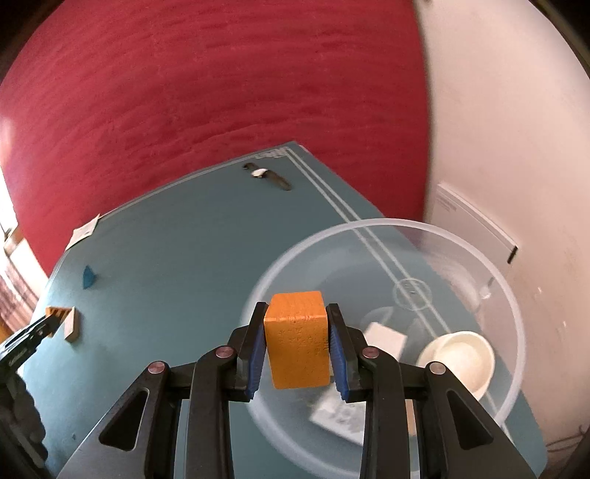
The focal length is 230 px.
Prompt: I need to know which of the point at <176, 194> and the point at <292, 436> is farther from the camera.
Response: The point at <176, 194>

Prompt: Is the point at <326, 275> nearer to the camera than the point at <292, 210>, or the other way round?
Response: The point at <326, 275>

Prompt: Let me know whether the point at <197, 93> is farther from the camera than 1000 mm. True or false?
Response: False

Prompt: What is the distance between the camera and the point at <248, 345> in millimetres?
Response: ~81 mm

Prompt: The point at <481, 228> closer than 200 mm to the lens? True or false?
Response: False

